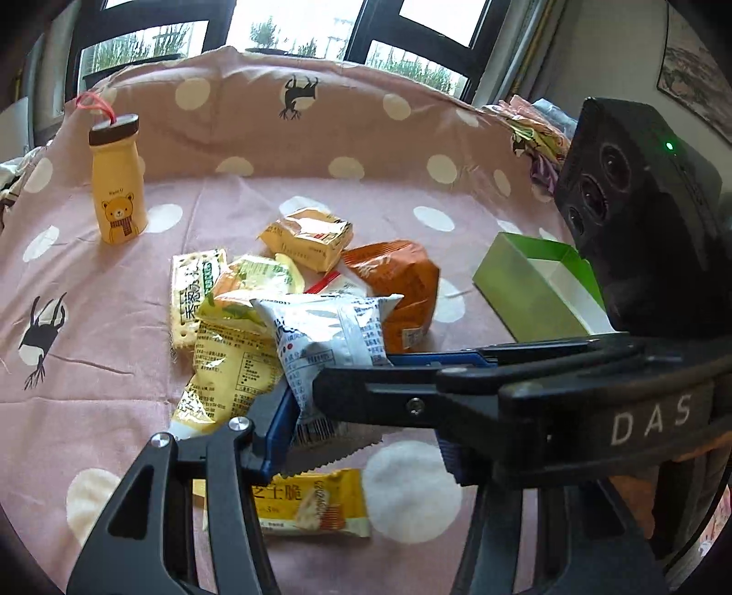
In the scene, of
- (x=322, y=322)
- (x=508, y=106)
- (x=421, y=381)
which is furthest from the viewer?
(x=508, y=106)

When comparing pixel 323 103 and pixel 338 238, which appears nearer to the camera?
pixel 338 238

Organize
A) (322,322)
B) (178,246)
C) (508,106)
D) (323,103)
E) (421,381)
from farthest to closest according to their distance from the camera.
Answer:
(508,106), (323,103), (178,246), (322,322), (421,381)

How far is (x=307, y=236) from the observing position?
25.9 centimetres

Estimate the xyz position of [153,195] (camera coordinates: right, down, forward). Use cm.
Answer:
(-30.4, -14.8, 29.3)

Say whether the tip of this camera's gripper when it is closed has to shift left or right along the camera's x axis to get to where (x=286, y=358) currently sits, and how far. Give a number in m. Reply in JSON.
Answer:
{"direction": "left", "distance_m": 0.029}

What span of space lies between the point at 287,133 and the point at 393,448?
488mm

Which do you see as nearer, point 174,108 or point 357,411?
point 357,411

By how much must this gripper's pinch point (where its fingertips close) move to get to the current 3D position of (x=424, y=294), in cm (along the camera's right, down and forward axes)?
(3.9, -3.8, 5.7)

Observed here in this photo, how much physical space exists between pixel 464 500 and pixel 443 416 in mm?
138

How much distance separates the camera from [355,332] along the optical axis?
10.2cm

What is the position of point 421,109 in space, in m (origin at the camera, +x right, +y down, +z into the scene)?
(0.116, -0.412, 0.502)

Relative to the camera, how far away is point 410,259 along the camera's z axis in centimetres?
19.5

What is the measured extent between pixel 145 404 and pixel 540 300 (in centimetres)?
33.7

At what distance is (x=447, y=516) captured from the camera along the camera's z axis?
13.2cm

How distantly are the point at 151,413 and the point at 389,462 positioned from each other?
15.9cm

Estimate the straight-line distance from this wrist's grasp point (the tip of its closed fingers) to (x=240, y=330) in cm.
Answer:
9.7

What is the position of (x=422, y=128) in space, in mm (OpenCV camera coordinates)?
(115, -360, 507)

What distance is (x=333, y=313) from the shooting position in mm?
107

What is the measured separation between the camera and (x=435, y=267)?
19.4cm

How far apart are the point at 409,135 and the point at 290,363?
552 millimetres

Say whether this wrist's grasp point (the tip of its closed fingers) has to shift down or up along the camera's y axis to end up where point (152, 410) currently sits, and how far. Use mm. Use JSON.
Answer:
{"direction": "down", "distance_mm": 38}

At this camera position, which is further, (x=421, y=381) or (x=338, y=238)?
(x=338, y=238)

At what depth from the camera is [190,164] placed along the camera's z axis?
14.22 inches

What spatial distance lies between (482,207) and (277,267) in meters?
0.469

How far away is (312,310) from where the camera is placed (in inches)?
4.25

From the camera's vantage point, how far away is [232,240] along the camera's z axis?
0.877 feet
